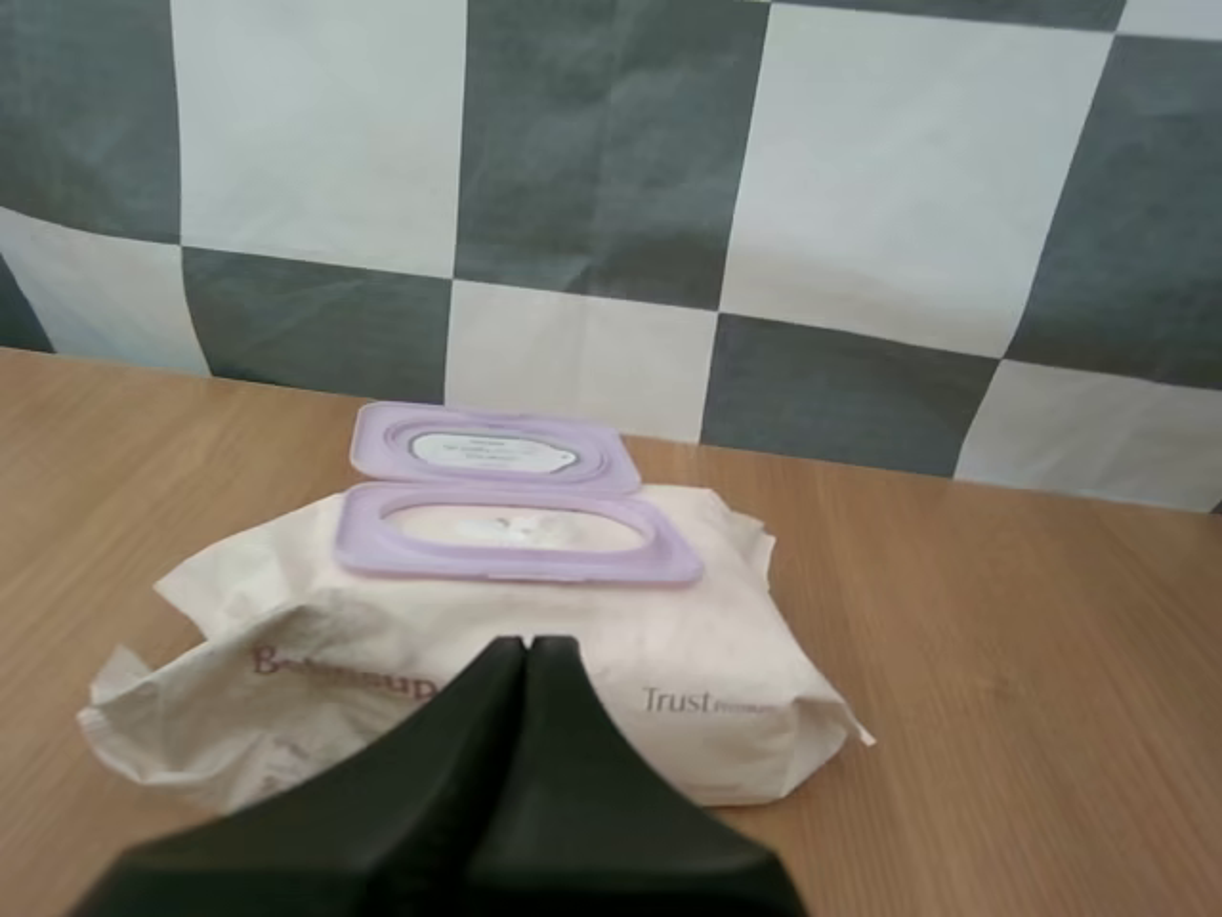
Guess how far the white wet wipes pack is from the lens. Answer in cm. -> approx. 20.8 cm
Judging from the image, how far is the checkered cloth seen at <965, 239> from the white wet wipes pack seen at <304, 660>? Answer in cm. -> approx. 36.3 cm
